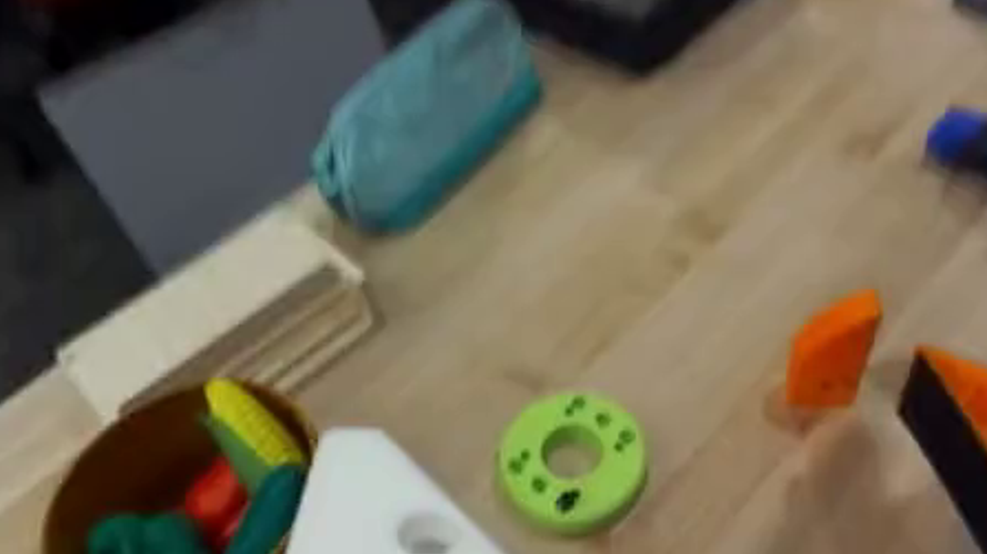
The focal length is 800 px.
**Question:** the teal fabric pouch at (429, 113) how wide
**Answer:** 11.3 centimetres, roughly.

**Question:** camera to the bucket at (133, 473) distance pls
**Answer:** I'd estimate 45.2 centimetres.

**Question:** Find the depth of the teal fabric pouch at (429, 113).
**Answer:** Roughly 63.9 centimetres from the viewpoint.

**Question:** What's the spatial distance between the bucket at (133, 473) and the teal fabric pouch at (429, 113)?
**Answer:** About 34.7 centimetres apart.

